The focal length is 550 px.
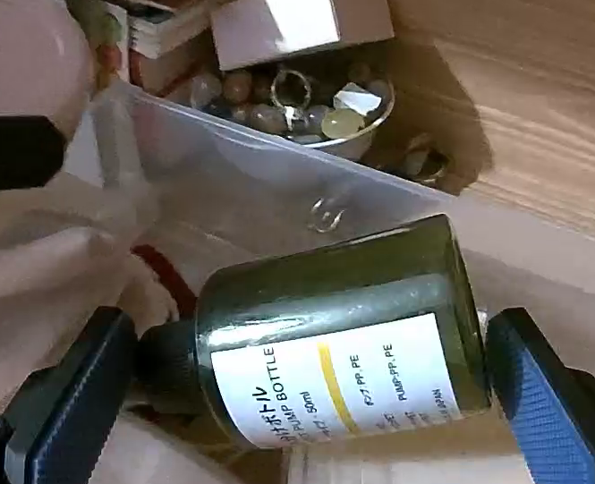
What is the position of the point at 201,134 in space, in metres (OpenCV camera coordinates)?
(-0.042, -0.047, 0.237)

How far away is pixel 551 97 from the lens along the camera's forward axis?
27.5 centimetres

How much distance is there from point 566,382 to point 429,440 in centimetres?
5.4

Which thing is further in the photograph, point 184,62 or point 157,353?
point 184,62

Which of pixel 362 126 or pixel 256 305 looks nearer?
pixel 256 305

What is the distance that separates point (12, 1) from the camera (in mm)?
139

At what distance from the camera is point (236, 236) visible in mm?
281

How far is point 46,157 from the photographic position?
13.1 centimetres

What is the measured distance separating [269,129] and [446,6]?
4.71 inches

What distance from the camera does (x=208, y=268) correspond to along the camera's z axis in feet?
0.890

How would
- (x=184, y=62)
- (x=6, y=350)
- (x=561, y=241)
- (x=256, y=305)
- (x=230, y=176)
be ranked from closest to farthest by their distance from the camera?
(x=256, y=305), (x=6, y=350), (x=561, y=241), (x=230, y=176), (x=184, y=62)

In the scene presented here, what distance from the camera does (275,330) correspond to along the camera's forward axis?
9.8 cm

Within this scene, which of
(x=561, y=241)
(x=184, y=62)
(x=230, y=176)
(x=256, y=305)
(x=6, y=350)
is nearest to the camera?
(x=256, y=305)

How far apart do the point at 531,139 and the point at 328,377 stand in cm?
25.4

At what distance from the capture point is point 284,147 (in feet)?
0.720

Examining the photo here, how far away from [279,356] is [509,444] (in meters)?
0.076

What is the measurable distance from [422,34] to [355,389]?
0.250m

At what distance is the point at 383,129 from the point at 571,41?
0.121 metres

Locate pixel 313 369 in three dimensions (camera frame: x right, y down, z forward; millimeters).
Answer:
(3, 23, 95)

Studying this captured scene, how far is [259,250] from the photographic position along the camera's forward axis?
277mm

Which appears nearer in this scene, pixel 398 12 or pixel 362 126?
pixel 362 126

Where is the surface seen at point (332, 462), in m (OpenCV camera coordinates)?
(0.008, 0.051, 0.121)

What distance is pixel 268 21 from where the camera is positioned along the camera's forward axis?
25.0 cm
